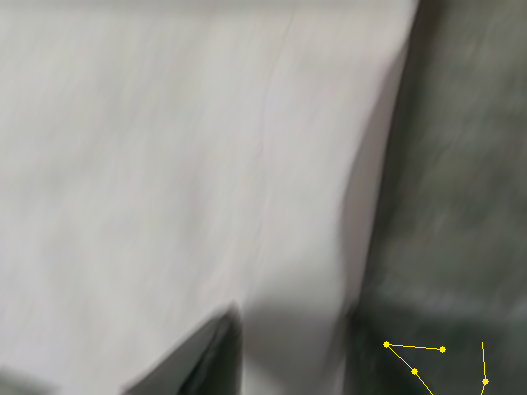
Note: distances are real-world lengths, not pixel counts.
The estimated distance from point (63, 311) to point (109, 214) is 29 mm.
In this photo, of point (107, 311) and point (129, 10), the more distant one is point (107, 311).
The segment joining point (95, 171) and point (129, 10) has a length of 34 mm.
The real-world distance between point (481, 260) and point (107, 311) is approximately 80 mm.
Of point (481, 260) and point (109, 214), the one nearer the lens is point (481, 260).
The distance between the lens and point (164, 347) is 169 mm.
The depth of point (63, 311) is 177 mm.
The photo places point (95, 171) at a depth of 161 mm.
